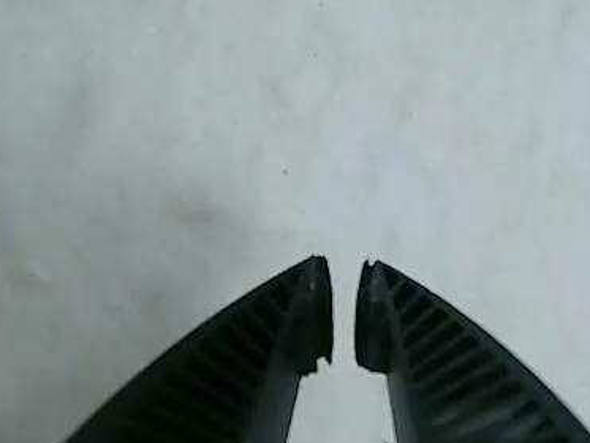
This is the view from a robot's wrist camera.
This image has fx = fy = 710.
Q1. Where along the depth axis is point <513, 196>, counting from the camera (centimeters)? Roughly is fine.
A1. 22 centimeters.

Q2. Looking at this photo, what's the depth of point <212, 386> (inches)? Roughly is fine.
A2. 4 inches.

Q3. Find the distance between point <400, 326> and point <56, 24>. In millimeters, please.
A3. 123 millimeters.

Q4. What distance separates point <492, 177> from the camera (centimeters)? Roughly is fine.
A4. 21 centimeters.

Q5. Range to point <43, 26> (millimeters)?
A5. 186 millimeters.

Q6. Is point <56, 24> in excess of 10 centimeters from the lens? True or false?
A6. True.

